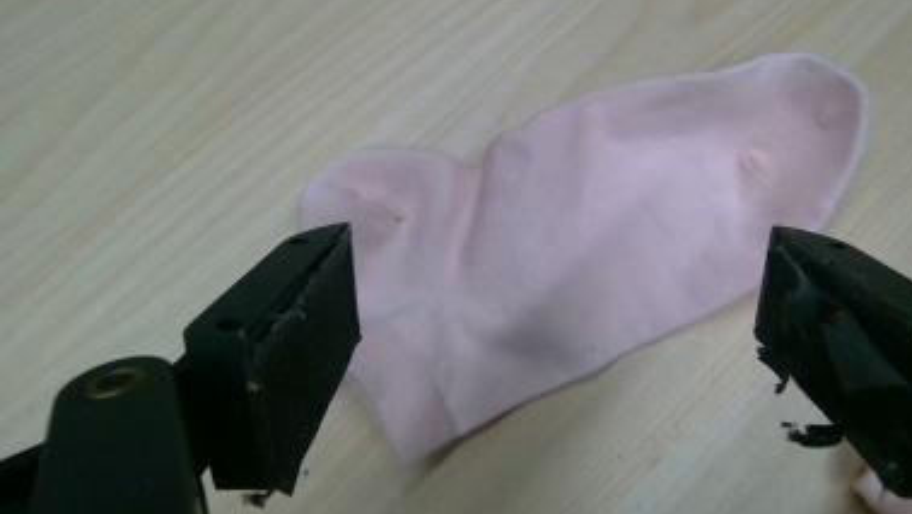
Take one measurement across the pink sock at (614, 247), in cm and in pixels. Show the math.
True size ≈ 8.3 cm
Endpoints: (547, 114), (659, 336)
Apparent size = √((659 − 547)² + (336 − 114)²) = 249 px
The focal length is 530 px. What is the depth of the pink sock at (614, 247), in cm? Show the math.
Depth = focal length × true size ÷ apparent size = 530 × 8.3 ÷ 249 = 17.7 cm
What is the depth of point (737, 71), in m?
0.185
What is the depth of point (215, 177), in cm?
17.7
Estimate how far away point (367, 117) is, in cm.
18.5
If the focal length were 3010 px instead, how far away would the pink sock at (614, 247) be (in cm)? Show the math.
Depth = focal length × true size ÷ apparent size = 3010 × 8.3 ÷ 249 = 100.3 cm
